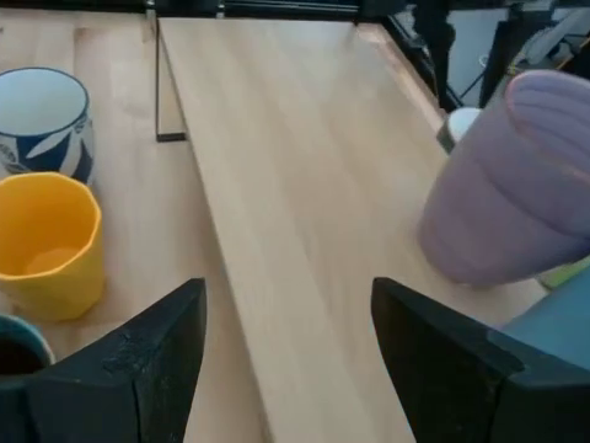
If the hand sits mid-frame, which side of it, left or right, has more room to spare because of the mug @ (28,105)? right
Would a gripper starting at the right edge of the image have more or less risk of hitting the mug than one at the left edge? less
